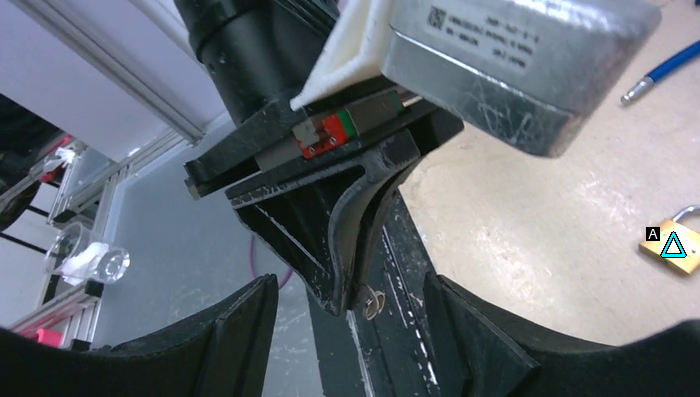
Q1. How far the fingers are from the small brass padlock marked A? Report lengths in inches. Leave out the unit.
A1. 11.0

